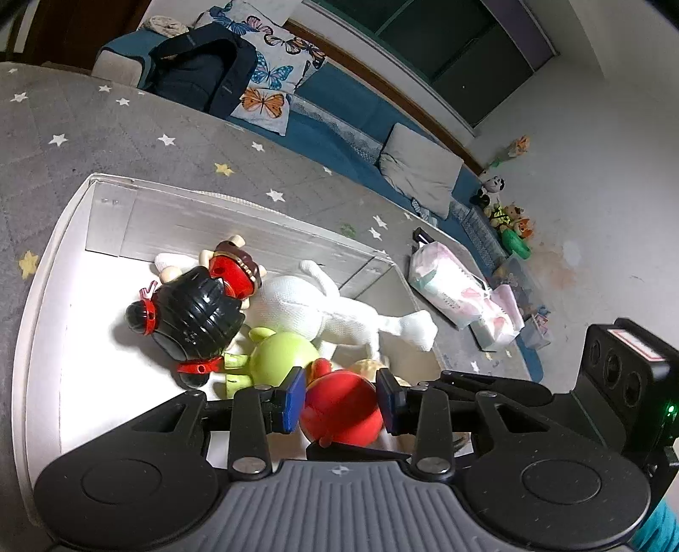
From the camera's viewpoint, the closer of pixel 590,236 and pixel 535,75 is pixel 590,236.
The camera sees pixel 524,264 at a depth of 1.9 metres.
Between pixel 582,419 and pixel 86,239, the lens is nearest to pixel 582,419.
